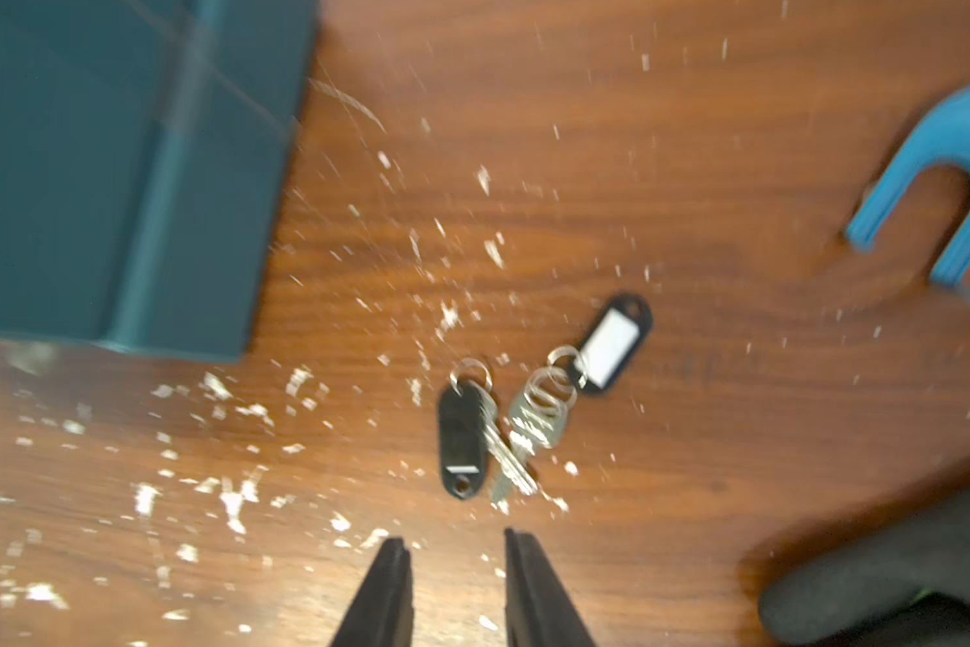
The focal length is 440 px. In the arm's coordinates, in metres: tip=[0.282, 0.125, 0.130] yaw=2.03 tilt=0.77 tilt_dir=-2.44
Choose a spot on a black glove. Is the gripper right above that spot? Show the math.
Black glove: at (911, 591)
Where the gripper would land: (501, 504)
Error right in the picture: about 0.142 m
Error up in the picture: about -0.021 m
Picture right, in the arm's axes = (cos(yaw), sin(yaw)) = (cos(2.03), sin(2.03)) = (-0.443, 0.896)
Picture up, in the arm's axes = (-sin(yaw), cos(yaw)) = (-0.896, -0.443)
Move = error right * picture right + error up * picture up = 0.142 * (-0.443, 0.896) + (-0.021) * (-0.896, -0.443) = (-0.044, 0.137) m
Goal = tip + move = (0.282, 0.125) + (-0.044, 0.137) = (0.238, 0.262) m
Length of the move = sqrt((-0.044)^2 + 0.137^2) = 0.144 m
Lined up (within 0.02 m)? 0.144 >= 0.02, so no
